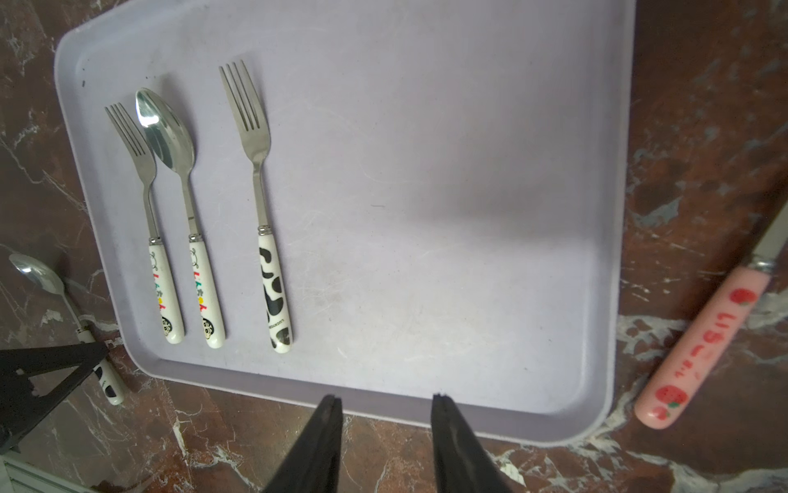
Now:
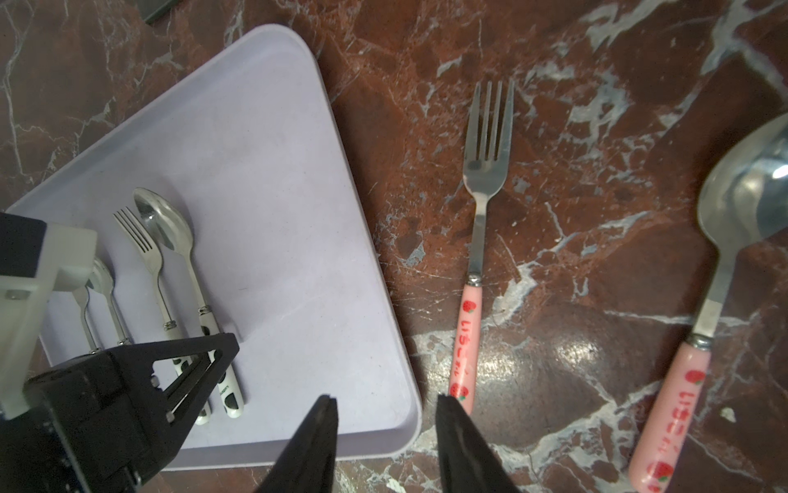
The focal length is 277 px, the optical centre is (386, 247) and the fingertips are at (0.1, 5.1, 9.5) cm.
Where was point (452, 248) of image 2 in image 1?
[726, 215]
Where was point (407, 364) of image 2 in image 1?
[600, 347]
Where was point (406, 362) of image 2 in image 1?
[597, 345]
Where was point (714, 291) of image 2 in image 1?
out of view
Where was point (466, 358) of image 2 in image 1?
[705, 359]
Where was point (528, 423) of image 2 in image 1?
[739, 450]
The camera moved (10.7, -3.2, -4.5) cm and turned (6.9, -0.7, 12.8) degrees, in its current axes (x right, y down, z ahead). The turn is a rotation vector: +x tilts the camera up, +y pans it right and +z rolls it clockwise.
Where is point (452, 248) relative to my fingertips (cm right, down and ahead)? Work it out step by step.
Match in image 1: (726, 215)
Lens distortion: small
Without the rotation = (726, 215) rotated by (-6.9, 0.7, -12.8) degrees = (715, 174)
Parallax in x = 715 - 452 = 263 px
Pixels from centre = 715 - 386 = 329 px
Depth = (focal length · move right - pixels from centre · move ahead) / parallax = (277 · 10.7 - 329 · (-4.5)) / 263 = (2963.9 - (-1480.5)) / 263 = 4444.4 / 263 = 16.9 cm
Right of the camera = (x - centre x) · depth / focal length = (452 - 386) · 16.9 / 277 = 4.0 cm
Down from the camera = (y - centre y) · depth / focal length = (248 - 247) · 16.9 / 277 = 0.1 cm
Offset = (right, down, depth) - fingertips = (4.0, 0.1, 16.9) - (0.1, 5.1, 9.5) = (3.9, -5.0, 7.4) cm
Would closing now pinch that exact spot? no
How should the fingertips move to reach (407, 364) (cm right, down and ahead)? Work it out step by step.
Match in image 1: (600, 347)
Lens distortion: small
Without the rotation = (600, 347) rotated by (-6.9, 0.7, -12.8) degrees = (636, 333)
Parallax in x = 636 - 407 = 229 px
Pixels from centre = 636 - 386 = 250 px
Depth = (focal length · move right - pixels from centre · move ahead) / parallax = (277 · 10.7 - 250 · (-4.5)) / 229 = (2963.9 - (-1125)) / 229 = 4088.9 / 229 = 17.9 cm
Right of the camera ≈ 1.3 cm
Down from the camera ≈ 7.0 cm
Offset = (right, down, depth) - fingertips = (1.3, 7.0, 17.9) - (0.1, 5.1, 9.5) = (1.2, 1.9, 8.4) cm
Would closing now pinch that exact spot? no
